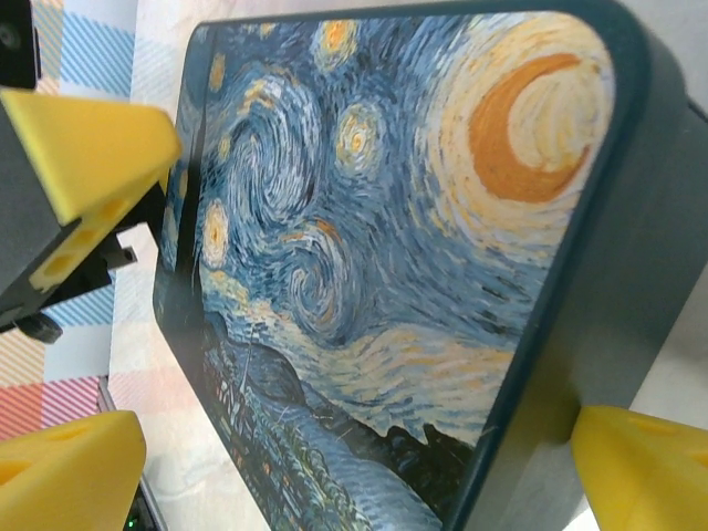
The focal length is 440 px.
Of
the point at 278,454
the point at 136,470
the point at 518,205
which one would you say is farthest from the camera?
the point at 278,454

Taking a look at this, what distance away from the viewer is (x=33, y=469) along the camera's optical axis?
0.220ft

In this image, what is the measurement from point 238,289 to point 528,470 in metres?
0.092

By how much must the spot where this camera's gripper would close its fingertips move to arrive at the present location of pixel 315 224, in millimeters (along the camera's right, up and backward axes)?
(-9, 45, -7)

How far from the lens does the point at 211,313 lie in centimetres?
15.0

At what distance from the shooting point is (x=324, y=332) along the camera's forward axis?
97 millimetres

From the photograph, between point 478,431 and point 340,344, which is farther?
point 340,344

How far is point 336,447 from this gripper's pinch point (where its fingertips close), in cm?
0.6

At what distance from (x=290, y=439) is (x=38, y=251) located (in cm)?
8.2

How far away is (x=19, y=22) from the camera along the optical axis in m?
0.178

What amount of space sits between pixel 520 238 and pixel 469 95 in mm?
24

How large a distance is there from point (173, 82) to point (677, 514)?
48.4 cm

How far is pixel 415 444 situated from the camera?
0.077 metres

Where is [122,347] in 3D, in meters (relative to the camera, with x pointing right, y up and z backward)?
(-0.305, -0.109, -0.581)

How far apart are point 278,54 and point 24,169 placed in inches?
2.79

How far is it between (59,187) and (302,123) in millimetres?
63

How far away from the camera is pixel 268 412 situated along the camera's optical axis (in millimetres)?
120

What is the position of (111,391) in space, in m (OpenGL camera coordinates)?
(-0.348, -0.182, -0.632)

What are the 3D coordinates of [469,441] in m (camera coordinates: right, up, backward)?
(0.019, -0.028, -0.069)

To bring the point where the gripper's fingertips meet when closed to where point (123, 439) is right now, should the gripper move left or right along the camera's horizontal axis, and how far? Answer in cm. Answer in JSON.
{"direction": "left", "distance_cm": 4.7}

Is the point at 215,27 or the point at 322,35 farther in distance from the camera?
the point at 215,27

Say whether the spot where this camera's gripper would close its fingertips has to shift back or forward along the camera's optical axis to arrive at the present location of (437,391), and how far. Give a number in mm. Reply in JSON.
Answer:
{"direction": "back", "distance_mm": 20}

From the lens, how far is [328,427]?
97 mm

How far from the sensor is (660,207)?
67mm

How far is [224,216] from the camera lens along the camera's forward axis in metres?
0.142

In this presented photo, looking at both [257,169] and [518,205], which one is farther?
[257,169]

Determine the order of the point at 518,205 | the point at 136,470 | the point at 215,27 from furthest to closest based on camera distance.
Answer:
the point at 215,27 → the point at 136,470 → the point at 518,205
